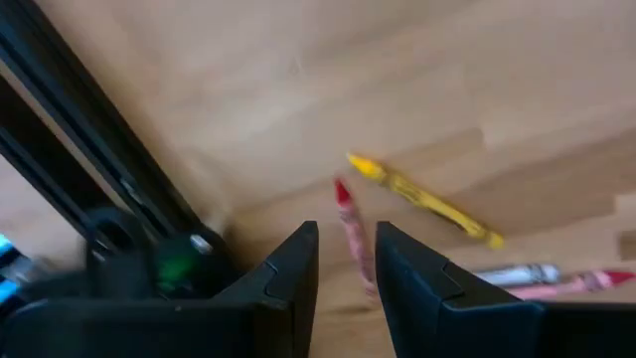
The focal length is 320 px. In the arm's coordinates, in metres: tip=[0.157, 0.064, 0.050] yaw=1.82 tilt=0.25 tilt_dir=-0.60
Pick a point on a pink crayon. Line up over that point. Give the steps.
Pink crayon: at (350, 217)
Going straight down, the gripper lands at: (363, 159)
Gap right in the picture ~ -0.005 m
Gap up in the picture ~ -0.038 m
Picture right, in the arm's axes = (cos(yaw), sin(yaw)) = (cos(1.82), sin(1.82)) = (-0.247, 0.969)
Picture up, in the arm's axes = (-sin(yaw), cos(yaw)) = (-0.969, -0.247)
Move = gap right * picture right + gap up * picture up = -0.005 * (-0.247, 0.969) + (-0.038) * (-0.969, -0.247) = (0.038, 0.005) m
Goal = tip + move = (0.157, 0.064) + (0.038, 0.005) = (0.195, 0.069) m
Length of the move = sqrt(0.038**2 + 0.005**2) = 0.038 m
Lined up before moving (within 0.02 m)? 0.038 >= 0.02, so no
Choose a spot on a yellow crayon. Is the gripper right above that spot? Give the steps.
Yellow crayon: at (422, 199)
Going straight down, the gripper lands at: (363, 159)
Gap right in the picture ~ 0.032 m
Gap up in the picture ~ -0.021 m
Picture right, in the arm's axes = (cos(yaw), sin(yaw)) = (cos(1.82), sin(1.82)) = (-0.247, 0.969)
Picture up, in the arm's axes = (-sin(yaw), cos(yaw)) = (-0.969, -0.247)
Move = gap right * picture right + gap up * picture up = 0.032 * (-0.247, 0.969) + (-0.021) * (-0.969, -0.247) = (0.012, 0.036) m
Goal = tip + move = (0.157, 0.064) + (0.012, 0.036) = (0.169, 0.100) m
Length of the move = sqrt(0.012**2 + 0.036**2) = 0.038 m
Lined up (within 0.02 m)? 0.038 >= 0.02, so no
